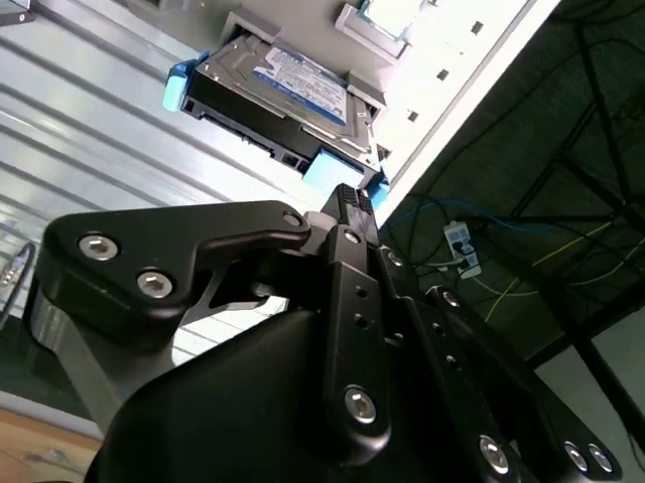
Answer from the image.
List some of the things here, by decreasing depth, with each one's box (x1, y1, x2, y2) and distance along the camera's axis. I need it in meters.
white power strip: [443, 221, 482, 279]; 1.336 m
blue network cable: [388, 198, 553, 233]; 1.295 m
silver hard disk drive: [198, 33, 378, 169]; 0.226 m

